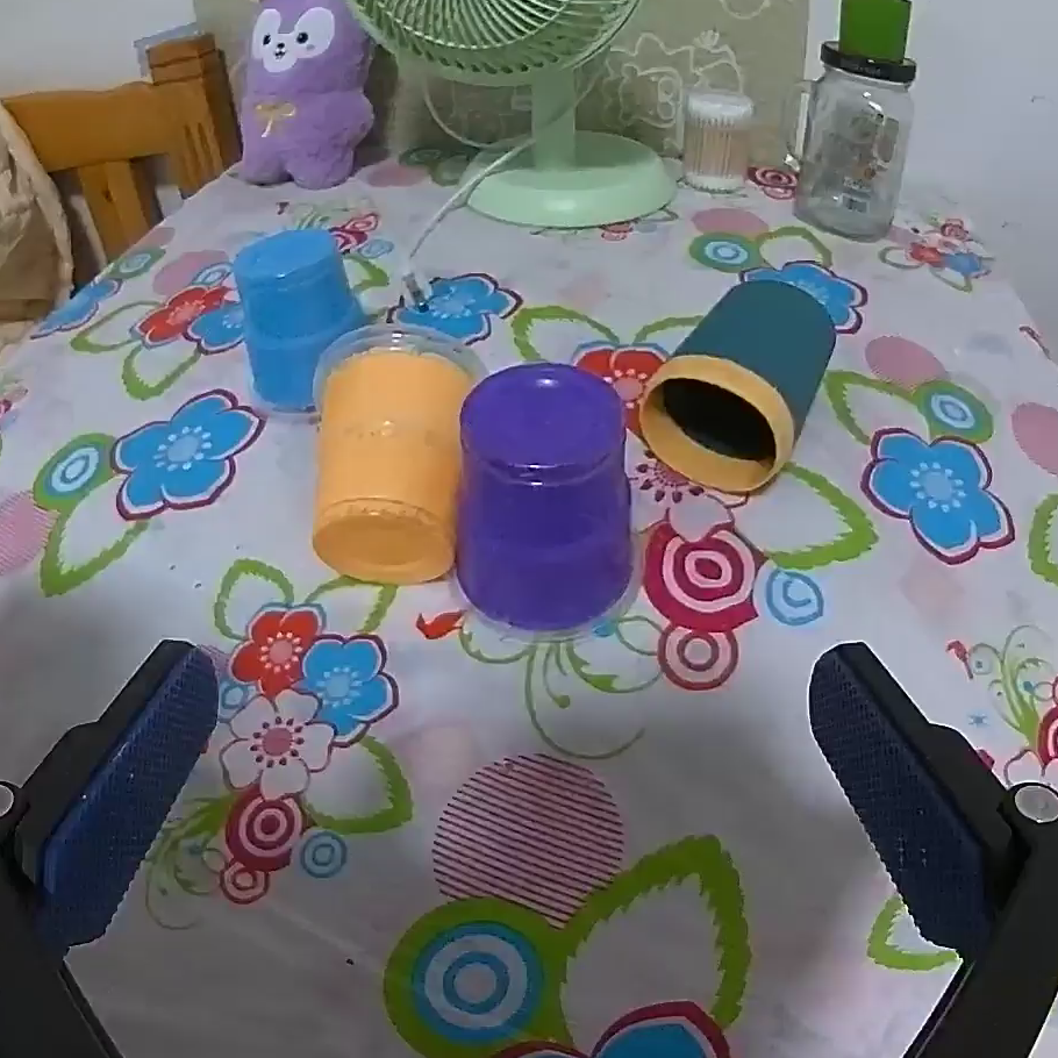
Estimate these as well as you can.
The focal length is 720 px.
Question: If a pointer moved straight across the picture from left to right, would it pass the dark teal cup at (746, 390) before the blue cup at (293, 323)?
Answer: No.

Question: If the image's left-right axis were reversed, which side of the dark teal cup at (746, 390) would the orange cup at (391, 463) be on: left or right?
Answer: Right.

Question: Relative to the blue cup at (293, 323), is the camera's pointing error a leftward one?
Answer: No.

